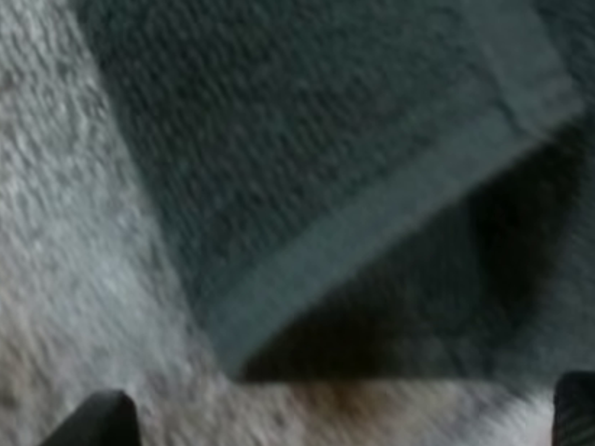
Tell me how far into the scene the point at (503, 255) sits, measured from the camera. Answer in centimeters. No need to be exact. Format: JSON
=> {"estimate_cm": 15}
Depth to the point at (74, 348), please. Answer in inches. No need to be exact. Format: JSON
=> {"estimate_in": 5}
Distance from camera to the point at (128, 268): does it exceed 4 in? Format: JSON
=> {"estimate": true}
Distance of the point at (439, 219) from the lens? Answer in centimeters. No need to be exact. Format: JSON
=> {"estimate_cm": 15}
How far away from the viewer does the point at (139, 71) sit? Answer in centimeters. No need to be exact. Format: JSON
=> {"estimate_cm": 14}
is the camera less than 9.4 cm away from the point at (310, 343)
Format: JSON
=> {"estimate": false}
